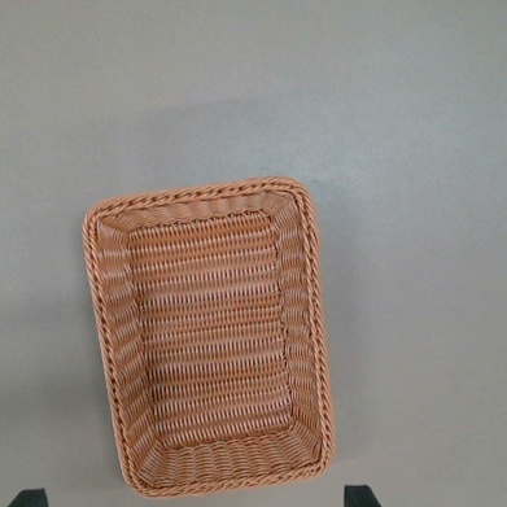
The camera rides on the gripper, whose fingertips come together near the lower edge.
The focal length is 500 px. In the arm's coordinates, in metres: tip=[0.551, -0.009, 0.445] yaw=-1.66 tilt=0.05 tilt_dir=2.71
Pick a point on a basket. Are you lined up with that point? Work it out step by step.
Basket: pixel (205, 272)
Spot straight below the gripper: (223, 304)
Gap right in the image ~ -0.020 m
Gap up in the image ~ 0.038 m
Image right, in the arm's axes = (cos(yaw), sin(yaw)) = (cos(-1.66), sin(-1.66)) = (-0.089, -0.996)
Image up, in the arm's axes = (-sin(yaw), cos(yaw)) = (0.996, -0.089)
Move = gap right * image right + gap up * image up = -0.020 * (-0.089, -0.996) + 0.038 * (0.996, -0.089) = (0.040, 0.017) m
Goal = tip + move = (0.551, -0.009) + (0.040, 0.017) = (0.591, 0.008) m
Distance to move = sqrt(0.040**2 + 0.017**2) = 0.043 m
Lined up (within 0.02 m)? 0.043 >= 0.02, so no
